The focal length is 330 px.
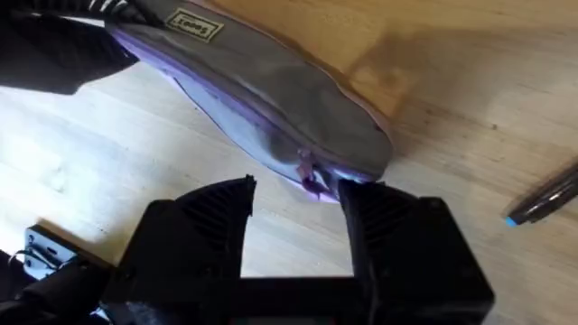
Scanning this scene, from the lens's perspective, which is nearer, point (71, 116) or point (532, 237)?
point (532, 237)

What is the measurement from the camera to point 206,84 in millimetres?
190

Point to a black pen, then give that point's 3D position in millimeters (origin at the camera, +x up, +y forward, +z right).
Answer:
(545,200), at (-30, 231, 177)

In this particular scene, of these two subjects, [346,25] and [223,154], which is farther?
[223,154]

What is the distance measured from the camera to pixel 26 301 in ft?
1.043

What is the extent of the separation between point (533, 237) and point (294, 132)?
196 millimetres

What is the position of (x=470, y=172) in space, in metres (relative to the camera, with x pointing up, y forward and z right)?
(-0.011, 0.248, 0.134)

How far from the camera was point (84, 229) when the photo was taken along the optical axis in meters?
0.390

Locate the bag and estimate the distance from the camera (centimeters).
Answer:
[262,81], 21.8 centimeters

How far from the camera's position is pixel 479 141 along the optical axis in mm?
241

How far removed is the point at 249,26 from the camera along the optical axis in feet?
0.844

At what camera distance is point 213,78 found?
0.647 ft

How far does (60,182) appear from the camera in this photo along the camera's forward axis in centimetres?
38.3

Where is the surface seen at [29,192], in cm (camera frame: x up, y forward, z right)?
(-4.3, 40.4, -32.3)

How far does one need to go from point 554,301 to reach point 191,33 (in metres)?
0.332

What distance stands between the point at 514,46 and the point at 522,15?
19 millimetres

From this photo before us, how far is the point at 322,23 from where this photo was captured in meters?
0.255

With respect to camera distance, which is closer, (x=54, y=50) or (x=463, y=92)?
(x=54, y=50)

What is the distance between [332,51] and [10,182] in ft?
1.401
